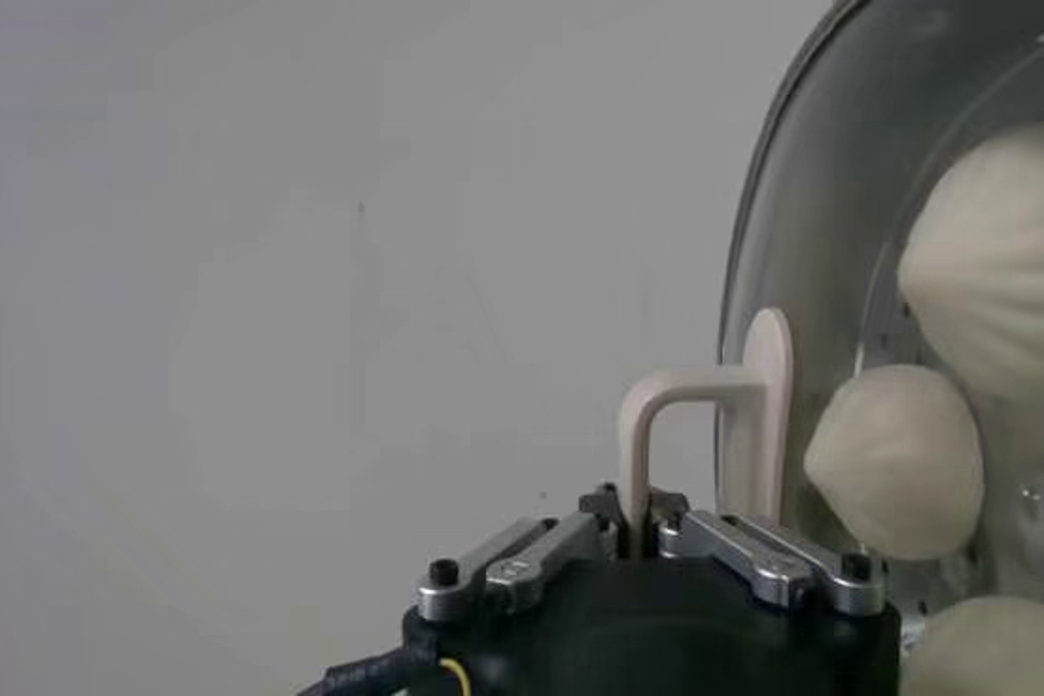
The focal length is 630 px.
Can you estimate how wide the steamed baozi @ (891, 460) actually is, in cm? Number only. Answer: 6.2
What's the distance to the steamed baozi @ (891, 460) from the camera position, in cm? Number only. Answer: 22.8
